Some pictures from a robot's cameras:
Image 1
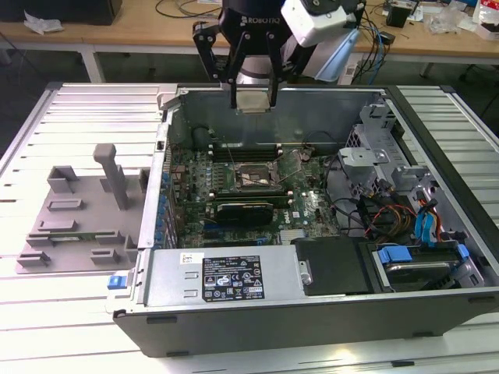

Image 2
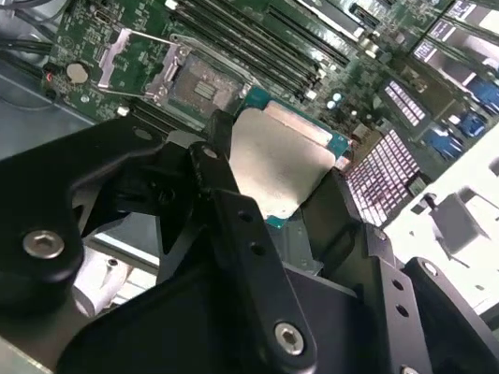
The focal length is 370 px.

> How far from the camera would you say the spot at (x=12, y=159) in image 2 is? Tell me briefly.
I'd estimate 7.3 cm.
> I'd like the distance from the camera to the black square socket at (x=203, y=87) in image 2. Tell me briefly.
It's 36.4 cm away.
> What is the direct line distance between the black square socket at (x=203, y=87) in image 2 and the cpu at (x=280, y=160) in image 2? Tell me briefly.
Just about 24.4 cm.
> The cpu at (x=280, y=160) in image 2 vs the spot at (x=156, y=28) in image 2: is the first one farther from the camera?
no
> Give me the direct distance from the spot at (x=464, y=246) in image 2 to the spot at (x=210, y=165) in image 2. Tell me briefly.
Looks like 28.3 cm.
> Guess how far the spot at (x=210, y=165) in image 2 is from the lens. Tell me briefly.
Roughly 10.4 cm from the viewpoint.
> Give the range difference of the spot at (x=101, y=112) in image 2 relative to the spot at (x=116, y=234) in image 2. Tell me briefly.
The spot at (x=101, y=112) in image 2 sits 9.5 cm further back.
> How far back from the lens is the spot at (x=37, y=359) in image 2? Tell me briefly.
Roughly 5.4 cm from the viewpoint.
